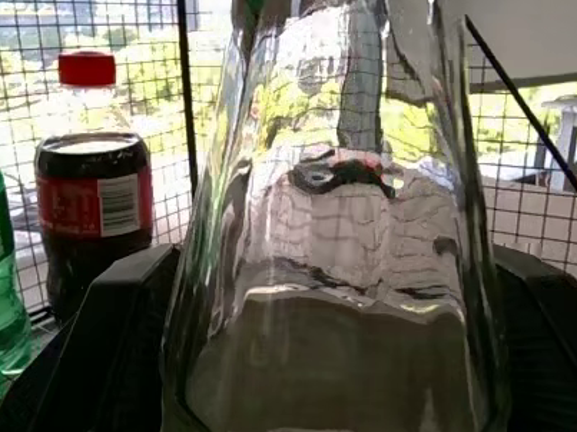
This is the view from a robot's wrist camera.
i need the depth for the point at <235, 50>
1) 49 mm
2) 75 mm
2
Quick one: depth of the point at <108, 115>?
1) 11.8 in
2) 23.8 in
1
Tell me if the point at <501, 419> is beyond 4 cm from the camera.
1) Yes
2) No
1
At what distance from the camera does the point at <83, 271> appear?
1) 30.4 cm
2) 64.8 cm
1
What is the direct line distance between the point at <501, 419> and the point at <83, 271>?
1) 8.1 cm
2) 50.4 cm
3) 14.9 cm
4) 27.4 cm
4
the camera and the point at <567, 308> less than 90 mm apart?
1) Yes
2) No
1
